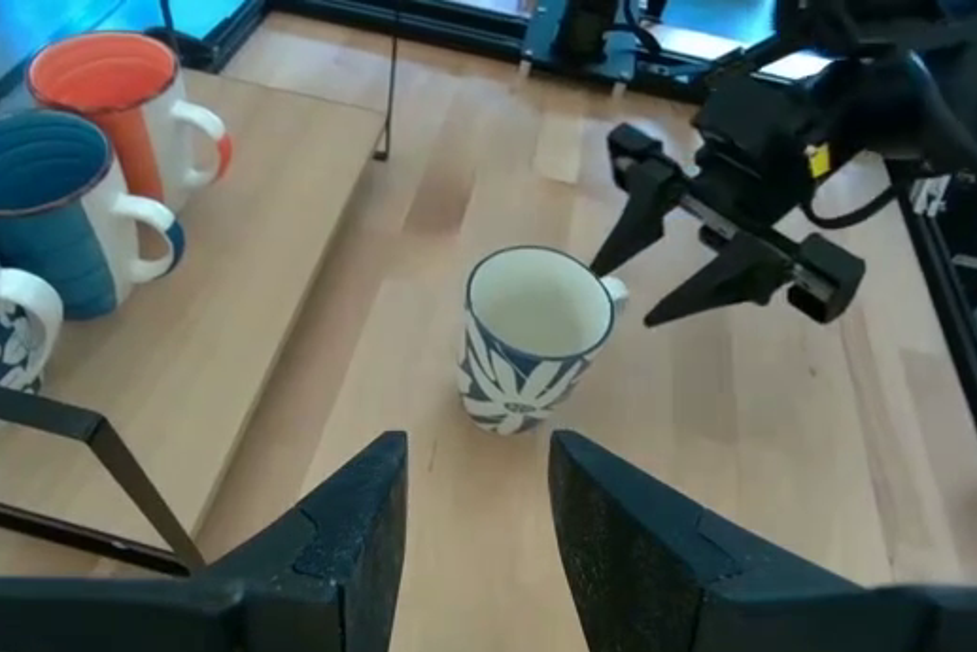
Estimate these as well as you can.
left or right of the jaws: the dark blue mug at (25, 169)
left
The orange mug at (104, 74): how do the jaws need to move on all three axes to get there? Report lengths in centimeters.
left 21.5 cm; up 8.7 cm; forward 33.2 cm
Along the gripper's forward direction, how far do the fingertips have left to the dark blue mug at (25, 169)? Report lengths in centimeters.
approx. 27.2 cm
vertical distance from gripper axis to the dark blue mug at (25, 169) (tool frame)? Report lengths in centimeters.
up 3.2 cm
